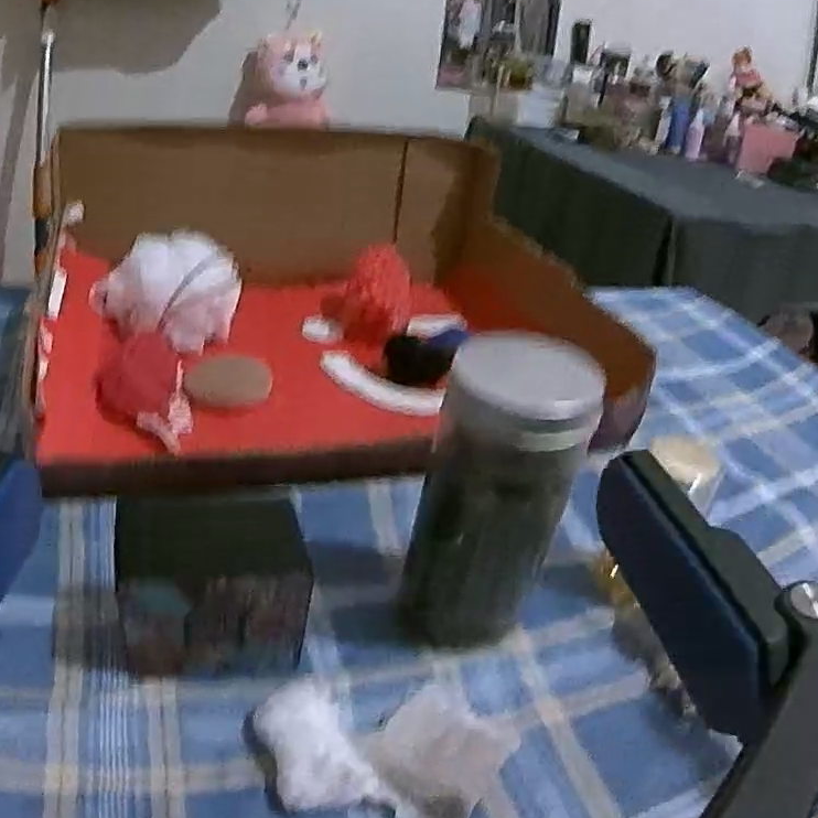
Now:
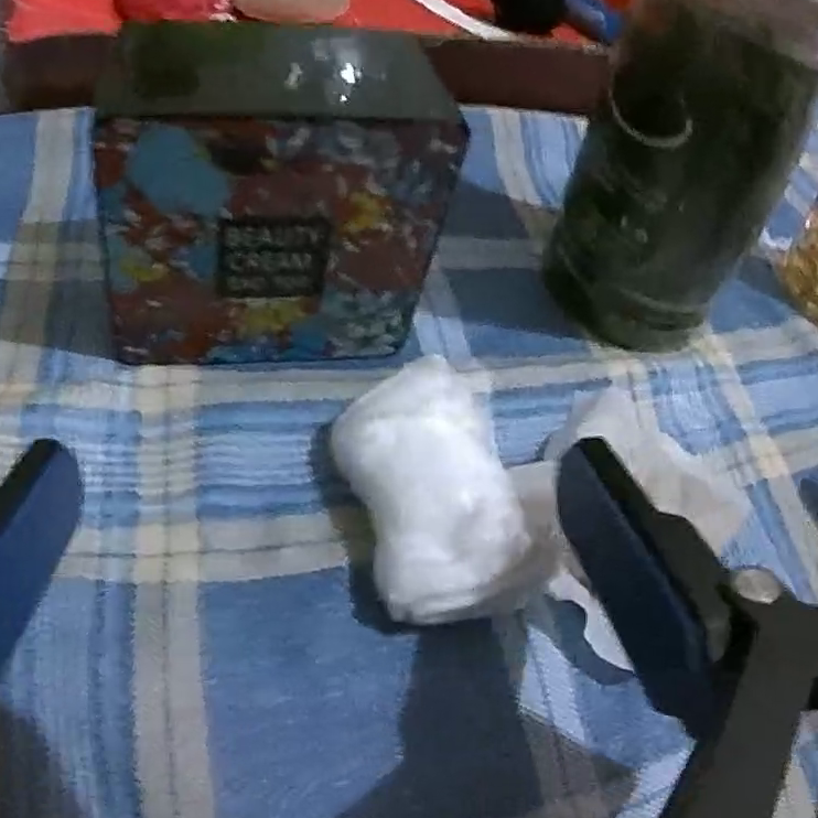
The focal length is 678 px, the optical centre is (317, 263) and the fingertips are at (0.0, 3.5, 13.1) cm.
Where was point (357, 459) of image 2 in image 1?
[266, 732]
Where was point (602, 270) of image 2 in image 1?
[431, 604]
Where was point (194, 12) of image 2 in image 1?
[158, 408]
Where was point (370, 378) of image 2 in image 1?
[277, 684]
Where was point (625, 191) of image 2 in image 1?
[430, 569]
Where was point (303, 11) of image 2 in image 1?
[238, 395]
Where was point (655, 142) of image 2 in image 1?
[442, 544]
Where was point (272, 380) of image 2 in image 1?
[220, 686]
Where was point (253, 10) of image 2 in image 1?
[200, 393]
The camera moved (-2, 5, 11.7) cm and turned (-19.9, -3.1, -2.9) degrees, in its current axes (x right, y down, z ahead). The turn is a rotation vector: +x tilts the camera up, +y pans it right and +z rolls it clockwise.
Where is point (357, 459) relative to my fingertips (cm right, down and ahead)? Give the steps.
In image 1: (266, 732)
Lens distortion: too large to triangulate
Depth by eye: about 12.4 cm
Right of the camera = (x - centre x) * depth / focal length = (357 - 317) * 12.4 / 678 = 0.7 cm
Down from the camera = (y - centre y) * depth / focal length = (459 - 263) * 12.4 / 678 = 3.6 cm
Offset = (right, down, depth) - fingertips = (0.7, 3.6, 12.4) - (0.0, 3.5, 13.1) = (0.7, 0.1, -0.7) cm
Would closing now pinch that exact spot? yes
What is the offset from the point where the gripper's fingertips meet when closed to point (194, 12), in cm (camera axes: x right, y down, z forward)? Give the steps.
In image 1: (158, 408)
Lens distortion: too large to triangulate
Depth by eye: about 26.8 cm
Right of the camera: about -5.2 cm
Down from the camera: about -10.6 cm
Offset = (right, down, depth) - fingertips = (-5.2, -10.6, 26.8) - (0.0, 3.5, 13.1) = (-5.2, -14.1, 13.7) cm
Would closing now pinch that exact spot? no
